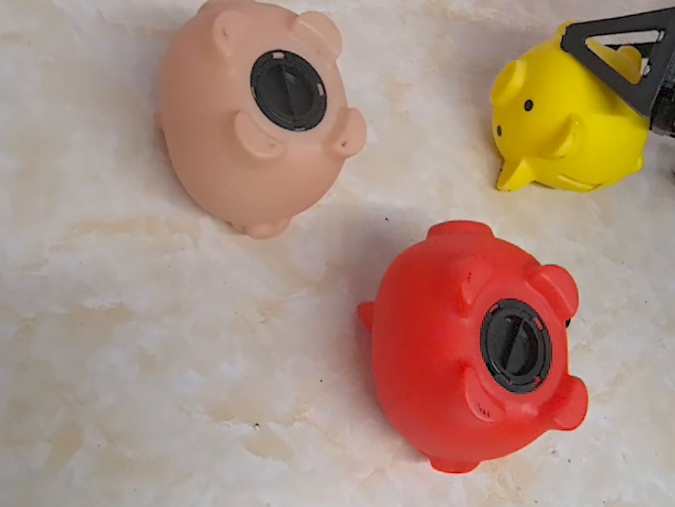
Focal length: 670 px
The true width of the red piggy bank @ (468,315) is 11.2 centimetres.
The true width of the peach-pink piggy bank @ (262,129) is 11.6 centimetres.
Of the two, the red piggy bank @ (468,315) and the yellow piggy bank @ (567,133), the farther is the yellow piggy bank.
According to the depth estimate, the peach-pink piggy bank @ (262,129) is 32.9 centimetres from the camera.
